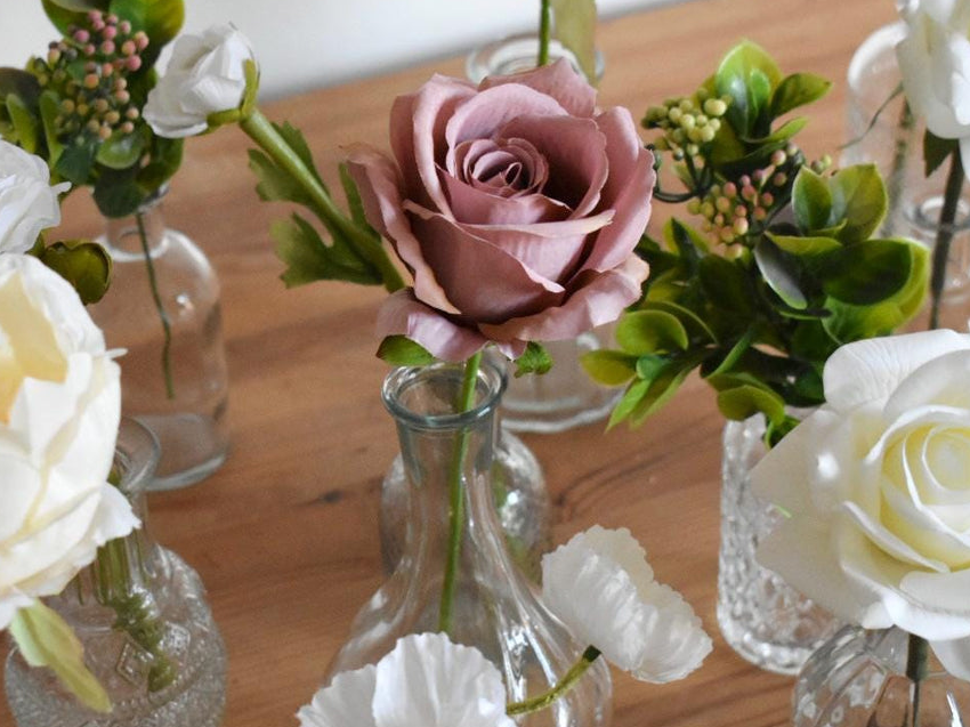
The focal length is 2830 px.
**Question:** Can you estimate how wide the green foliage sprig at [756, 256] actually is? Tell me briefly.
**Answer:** Approximately 3.8 inches.

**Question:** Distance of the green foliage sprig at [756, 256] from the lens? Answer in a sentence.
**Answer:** The depth is 29.9 inches.

